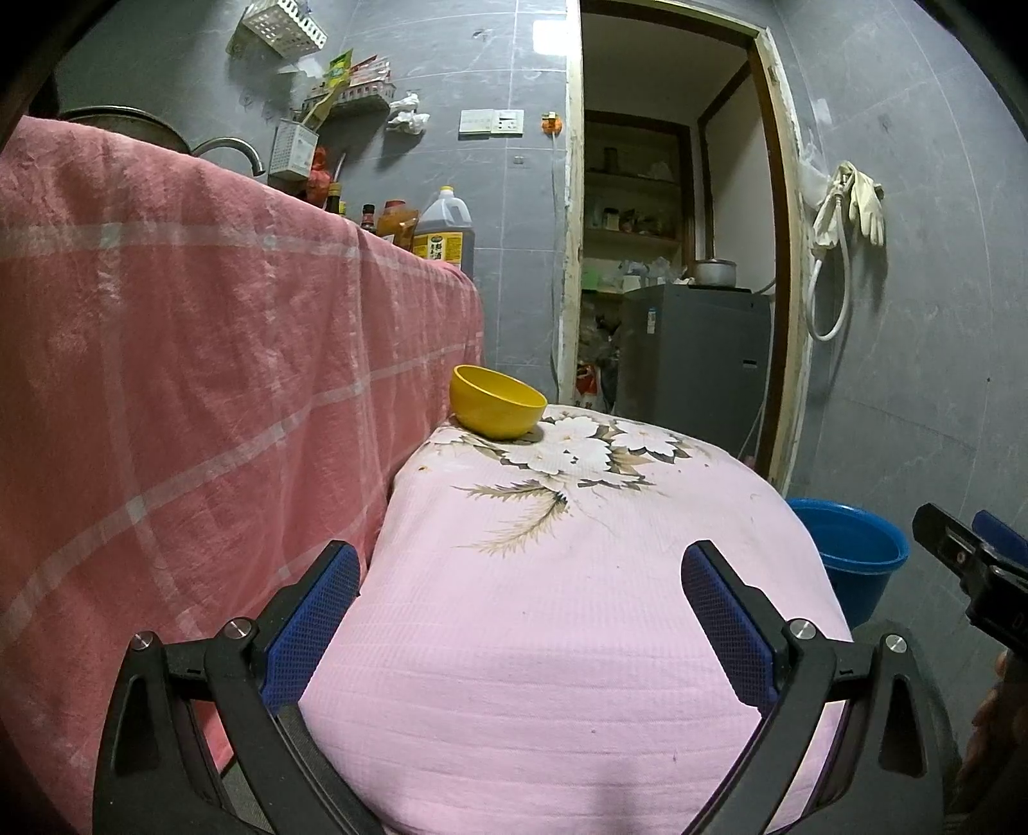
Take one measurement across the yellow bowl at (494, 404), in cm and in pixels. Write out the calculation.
Real size ≈ 12.3 cm
Opposite edges: (449, 386), (536, 423)
Size in the image = sqrt((536 - 449)^2 + (423 - 386)^2) = 95 px
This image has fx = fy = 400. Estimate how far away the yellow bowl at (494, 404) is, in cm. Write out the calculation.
Distance from the camera = focal length * real size / size in the image = 400 * 12.3 / 95 = 51.8 cm
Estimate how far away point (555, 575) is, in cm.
26.2
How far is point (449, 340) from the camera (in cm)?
60.9
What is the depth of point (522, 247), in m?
0.92
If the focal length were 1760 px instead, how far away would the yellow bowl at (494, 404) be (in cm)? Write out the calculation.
Distance from the camera = focal length * real size / size in the image = 1760 * 12.3 / 95 = 227.9 cm
